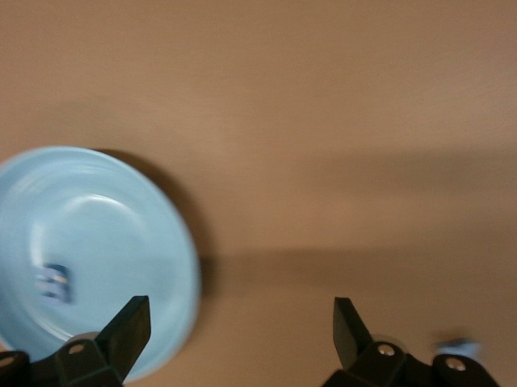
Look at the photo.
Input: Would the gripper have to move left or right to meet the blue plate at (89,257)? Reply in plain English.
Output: The side of the gripper that the blue plate at (89,257) is on is the left.
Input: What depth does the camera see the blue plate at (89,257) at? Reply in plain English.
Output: In camera coordinates, the blue plate at (89,257) has a depth of 26.8 centimeters.
